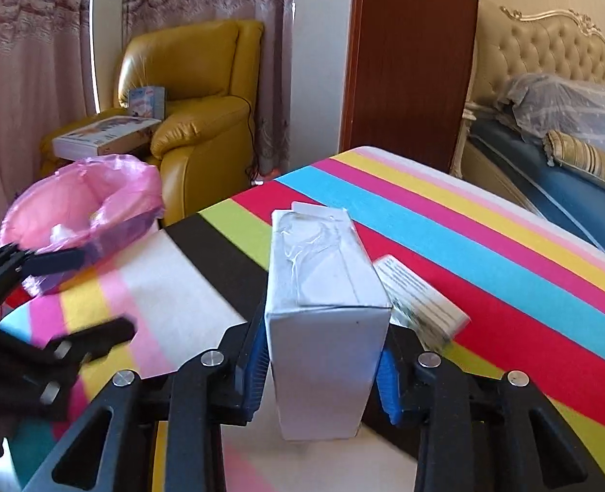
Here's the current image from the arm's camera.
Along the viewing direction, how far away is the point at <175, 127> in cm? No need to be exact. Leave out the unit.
83

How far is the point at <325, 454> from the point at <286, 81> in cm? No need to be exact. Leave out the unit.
164

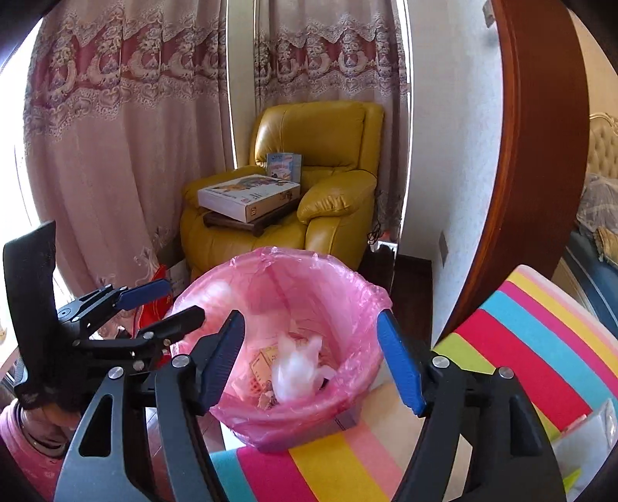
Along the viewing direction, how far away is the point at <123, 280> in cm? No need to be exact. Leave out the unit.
87

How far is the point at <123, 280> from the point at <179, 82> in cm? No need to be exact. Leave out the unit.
106

